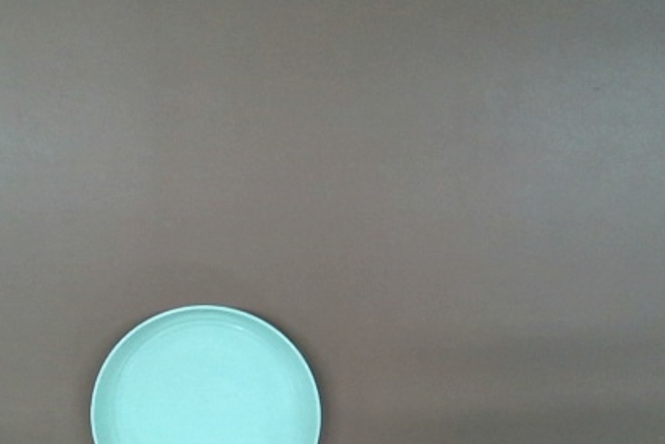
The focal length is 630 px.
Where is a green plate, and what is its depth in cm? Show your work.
Location: (205, 415)
Edges: (91, 416), (322, 416)
Size in pixels = 322 - 91 = 231 px
Real size ≈ 20.1 cm
Depth = focal length * real size / size in pixels = 630 * 20.1 / 231 = 54.8 cm
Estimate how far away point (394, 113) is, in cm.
52.7
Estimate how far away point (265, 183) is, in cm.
53.7
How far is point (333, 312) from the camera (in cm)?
55.1
